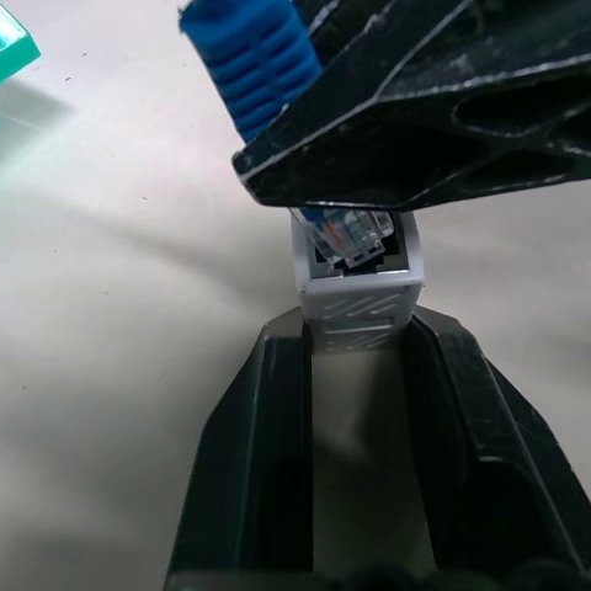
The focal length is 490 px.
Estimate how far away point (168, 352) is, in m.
0.11
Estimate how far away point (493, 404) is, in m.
0.06
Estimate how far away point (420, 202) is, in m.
0.07
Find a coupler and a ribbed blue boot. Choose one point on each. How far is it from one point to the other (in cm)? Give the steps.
Coupler: pixel (357, 288), depth ≈ 7.6 cm
Ribbed blue boot: pixel (251, 60), depth ≈ 5.6 cm
Difference in the image plane ≈ 2.9 cm
Depth difference = 7.6 - 5.6 = 2.0 cm
Straight-line distance = √(difference in the image plane² + depth difference²) = √(2.9² + 2.0²) = 3.5 cm
